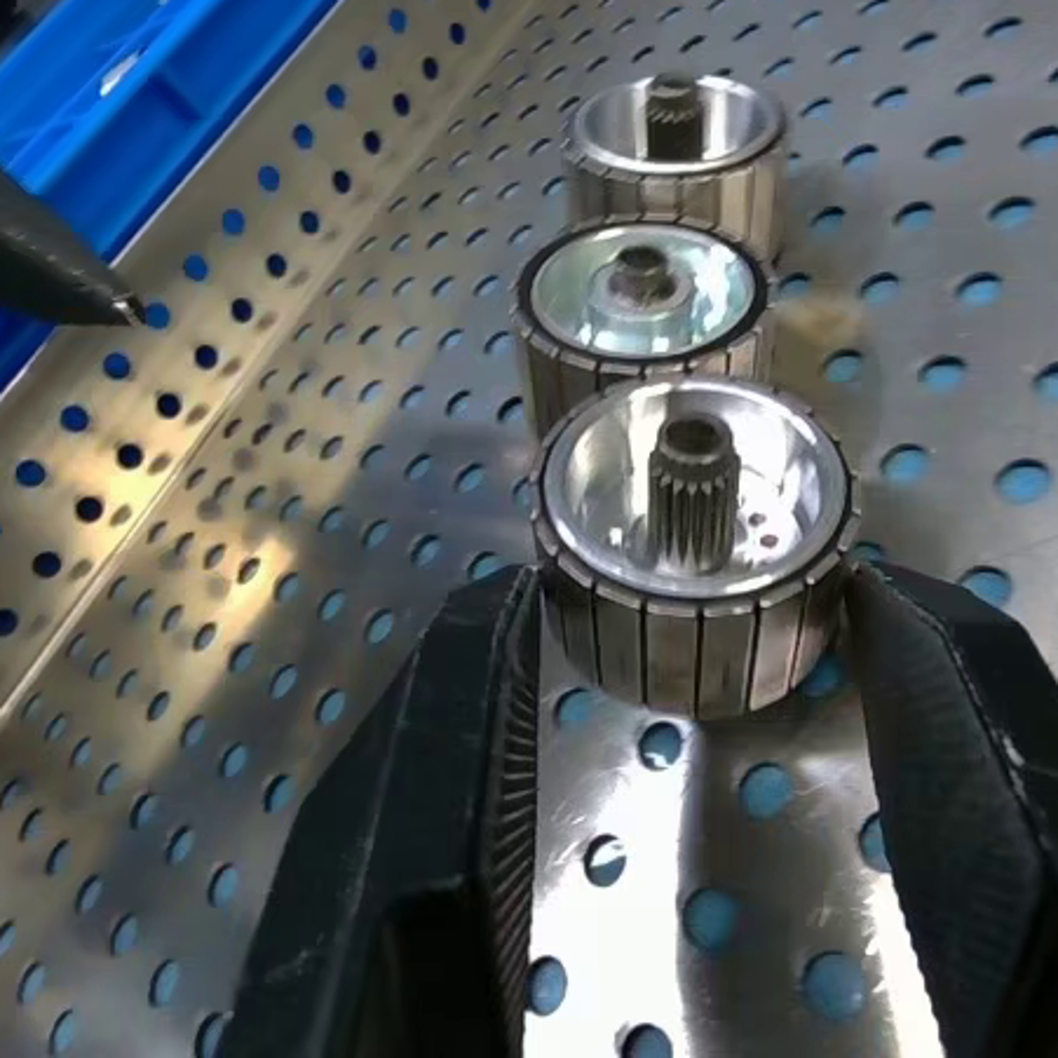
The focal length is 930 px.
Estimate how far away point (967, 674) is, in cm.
7.2
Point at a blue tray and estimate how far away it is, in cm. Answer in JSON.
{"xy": [116, 95], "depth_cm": 21.9}
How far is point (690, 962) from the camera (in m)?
0.103
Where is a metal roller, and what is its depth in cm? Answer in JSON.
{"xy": [695, 517], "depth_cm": 9.4}
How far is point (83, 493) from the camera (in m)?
0.208
